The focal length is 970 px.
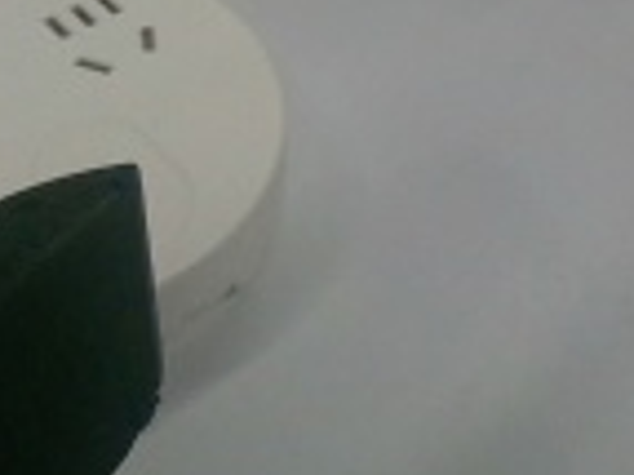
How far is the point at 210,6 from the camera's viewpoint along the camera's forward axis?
23.4cm

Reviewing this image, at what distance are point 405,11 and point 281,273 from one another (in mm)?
96

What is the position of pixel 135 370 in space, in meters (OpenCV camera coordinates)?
(-0.015, 0.011, 0.089)

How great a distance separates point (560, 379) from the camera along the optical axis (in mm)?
223

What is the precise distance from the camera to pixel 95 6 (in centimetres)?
23.1

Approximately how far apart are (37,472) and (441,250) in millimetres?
171

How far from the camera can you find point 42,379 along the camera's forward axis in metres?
0.078

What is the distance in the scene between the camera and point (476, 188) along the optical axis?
0.823ft

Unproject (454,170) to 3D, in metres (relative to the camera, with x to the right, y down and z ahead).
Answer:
(0.036, -0.018, 0.254)

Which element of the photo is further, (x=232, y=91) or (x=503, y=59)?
(x=503, y=59)

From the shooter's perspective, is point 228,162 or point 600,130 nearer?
point 228,162

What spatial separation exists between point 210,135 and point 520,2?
124 millimetres

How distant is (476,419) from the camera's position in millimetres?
218

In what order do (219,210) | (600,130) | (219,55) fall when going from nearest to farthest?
(219,210)
(219,55)
(600,130)

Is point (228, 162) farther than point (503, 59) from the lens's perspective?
No

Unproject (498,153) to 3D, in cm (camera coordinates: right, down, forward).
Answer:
(4.9, -2.3, 25.8)

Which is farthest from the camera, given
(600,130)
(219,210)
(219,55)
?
(600,130)

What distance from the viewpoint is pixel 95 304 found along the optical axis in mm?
83

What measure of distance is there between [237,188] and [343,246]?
4.3cm

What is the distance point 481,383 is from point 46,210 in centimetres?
15.5

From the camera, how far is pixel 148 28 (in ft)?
0.751

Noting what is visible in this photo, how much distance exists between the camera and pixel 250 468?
0.212m

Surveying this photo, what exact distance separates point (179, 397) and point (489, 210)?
87 millimetres
